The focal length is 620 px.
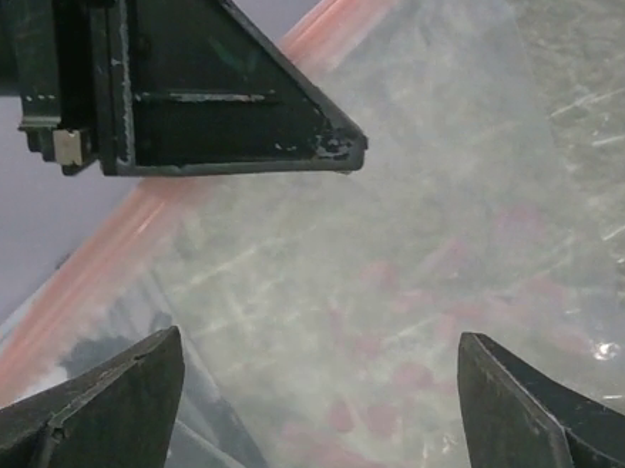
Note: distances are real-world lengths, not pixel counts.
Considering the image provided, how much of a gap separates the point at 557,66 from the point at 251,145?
0.422 metres

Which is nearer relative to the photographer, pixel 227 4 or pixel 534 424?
pixel 534 424

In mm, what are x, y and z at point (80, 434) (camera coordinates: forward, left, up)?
(92, 35, -30)

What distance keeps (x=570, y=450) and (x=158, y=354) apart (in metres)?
0.087

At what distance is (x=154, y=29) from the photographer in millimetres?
194

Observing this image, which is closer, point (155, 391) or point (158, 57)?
point (155, 391)

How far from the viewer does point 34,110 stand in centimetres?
17.2

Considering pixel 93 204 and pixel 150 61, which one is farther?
pixel 93 204

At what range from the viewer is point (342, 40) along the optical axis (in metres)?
0.216

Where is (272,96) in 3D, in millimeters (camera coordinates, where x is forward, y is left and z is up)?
(206, 13, 45)

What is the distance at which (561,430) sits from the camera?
0.267ft

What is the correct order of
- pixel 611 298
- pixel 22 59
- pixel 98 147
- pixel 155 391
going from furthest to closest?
pixel 611 298 > pixel 98 147 > pixel 22 59 > pixel 155 391

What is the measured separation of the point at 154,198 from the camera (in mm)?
217

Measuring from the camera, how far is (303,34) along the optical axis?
0.694ft

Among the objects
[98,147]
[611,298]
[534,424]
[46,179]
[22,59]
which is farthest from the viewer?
[46,179]

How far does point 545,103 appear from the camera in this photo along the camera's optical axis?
1.725 feet

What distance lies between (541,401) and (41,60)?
15.0 cm

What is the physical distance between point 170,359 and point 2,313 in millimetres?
654

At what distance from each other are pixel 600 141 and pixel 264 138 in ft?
1.225

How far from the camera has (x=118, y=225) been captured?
0.218m

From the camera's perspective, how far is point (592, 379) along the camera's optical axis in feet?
1.323

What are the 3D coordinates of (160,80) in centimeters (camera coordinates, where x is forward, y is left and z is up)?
(19.8, 4.7, 4.8)

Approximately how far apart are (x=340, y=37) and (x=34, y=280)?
0.602 meters
